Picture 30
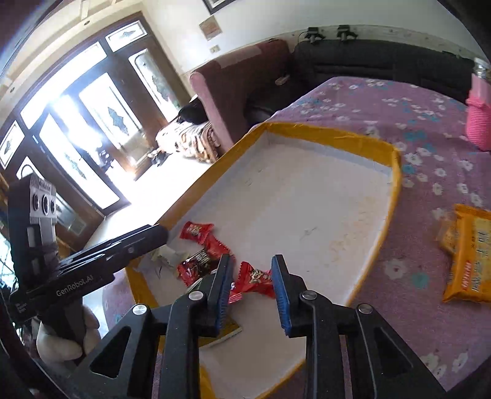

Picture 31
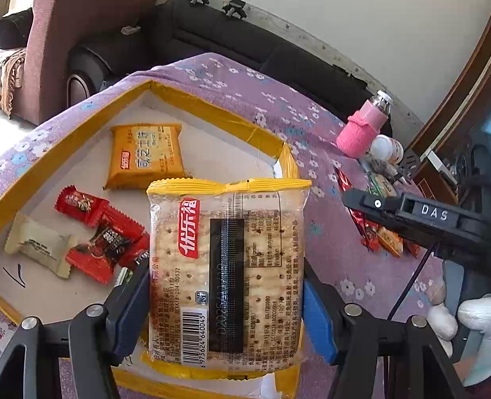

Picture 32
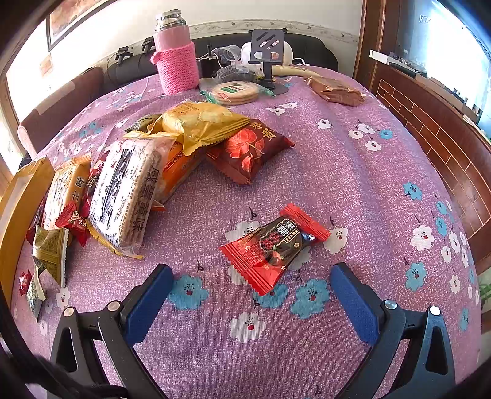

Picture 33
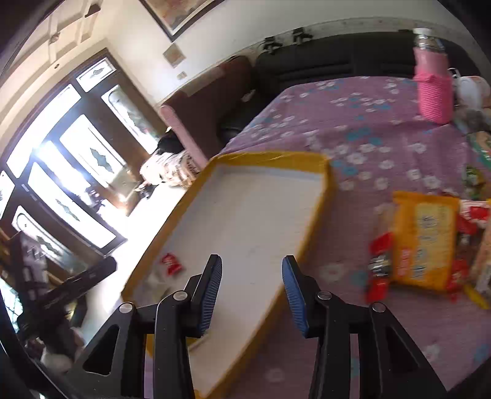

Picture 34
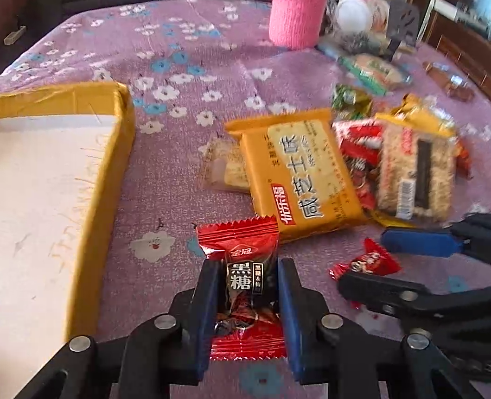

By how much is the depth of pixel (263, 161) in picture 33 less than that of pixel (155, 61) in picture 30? 172.2 cm
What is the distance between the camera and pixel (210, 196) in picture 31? 10.3 cm
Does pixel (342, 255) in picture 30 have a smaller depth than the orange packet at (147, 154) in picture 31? yes
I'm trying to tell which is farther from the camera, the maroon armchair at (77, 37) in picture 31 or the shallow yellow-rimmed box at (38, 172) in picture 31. the maroon armchair
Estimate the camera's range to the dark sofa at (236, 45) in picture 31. 130.9 cm
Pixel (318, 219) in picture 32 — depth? 13.2 cm
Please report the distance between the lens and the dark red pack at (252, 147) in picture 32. 14.2 cm
